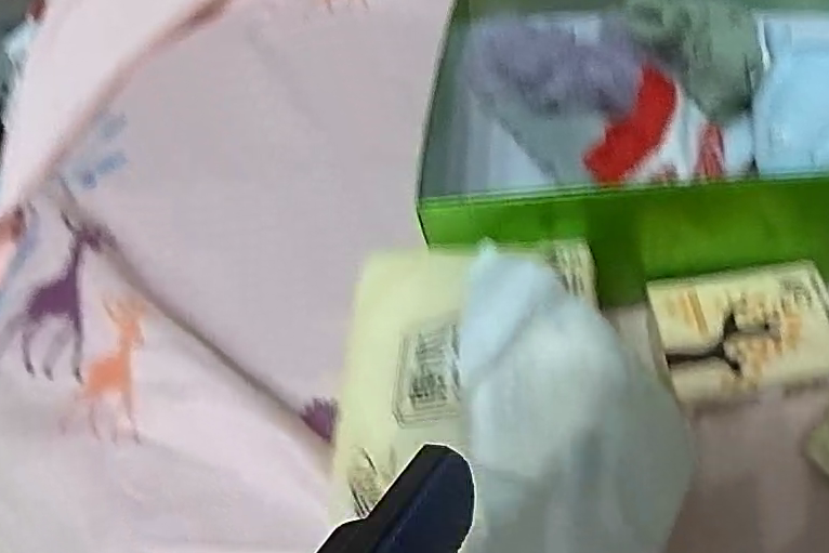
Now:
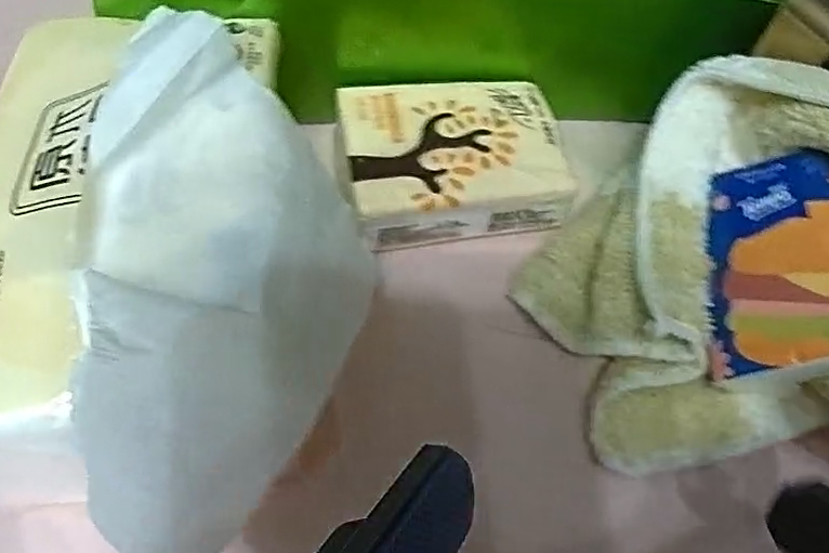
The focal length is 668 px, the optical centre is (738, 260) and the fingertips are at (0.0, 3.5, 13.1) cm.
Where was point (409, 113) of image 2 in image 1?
[711, 307]
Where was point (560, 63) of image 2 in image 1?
out of view
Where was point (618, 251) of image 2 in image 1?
out of view
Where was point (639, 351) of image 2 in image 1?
out of view
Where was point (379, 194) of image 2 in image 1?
[692, 381]
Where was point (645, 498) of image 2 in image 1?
out of view
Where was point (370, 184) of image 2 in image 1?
[685, 373]
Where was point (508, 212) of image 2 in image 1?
[798, 384]
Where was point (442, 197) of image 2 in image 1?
[744, 380]
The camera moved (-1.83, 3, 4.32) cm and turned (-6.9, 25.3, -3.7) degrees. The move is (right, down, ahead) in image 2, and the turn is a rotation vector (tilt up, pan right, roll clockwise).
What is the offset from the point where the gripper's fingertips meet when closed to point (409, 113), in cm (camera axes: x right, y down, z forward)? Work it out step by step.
Same point in image 1: (711, 307)
Lens distortion: too large to triangulate
Depth: about 18.6 cm
Right of the camera: about -10.2 cm
Down from the camera: about -4.6 cm
Offset = (right, down, depth) - fingertips = (-10.2, -4.6, 18.6) - (0.0, 3.5, 13.1) = (-10.2, -8.1, 5.5) cm
Is that point where the fingertips would close? no
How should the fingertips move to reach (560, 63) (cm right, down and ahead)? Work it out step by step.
Same point in image 1: out of view, so can't triangulate
Depth: about 22.8 cm
Right of the camera: about -6.4 cm
Down from the camera: about -7.1 cm
Offset = (right, down, depth) - fingertips = (-6.4, -7.1, 22.8) - (0.0, 3.5, 13.1) = (-6.4, -10.6, 9.7) cm
Is that point where the fingertips would close? no
